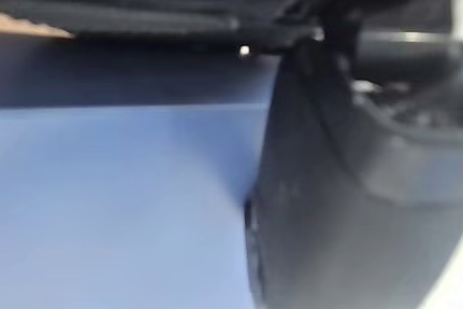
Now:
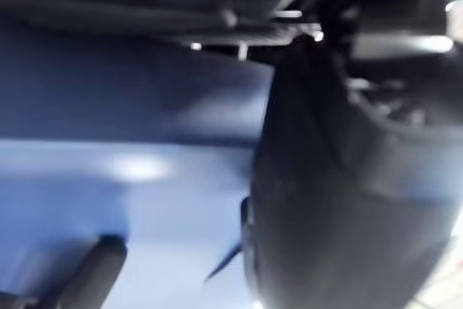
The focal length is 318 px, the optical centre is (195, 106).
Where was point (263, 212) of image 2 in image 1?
on the gripper
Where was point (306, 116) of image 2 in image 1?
on the gripper
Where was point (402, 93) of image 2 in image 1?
on the gripper
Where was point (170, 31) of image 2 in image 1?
on the gripper
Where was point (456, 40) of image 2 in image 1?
on the gripper
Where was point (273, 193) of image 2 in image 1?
on the gripper
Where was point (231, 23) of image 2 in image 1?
on the gripper
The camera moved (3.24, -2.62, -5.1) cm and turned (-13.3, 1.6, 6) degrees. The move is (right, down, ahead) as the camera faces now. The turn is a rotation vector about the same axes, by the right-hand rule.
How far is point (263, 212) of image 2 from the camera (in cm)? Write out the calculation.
In image 1: it moves with the camera, so can't triangulate
Estimated depth: about 7.0 cm
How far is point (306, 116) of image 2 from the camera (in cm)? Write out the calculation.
In image 1: it moves with the camera, so can't triangulate
Estimated depth: about 5.6 cm
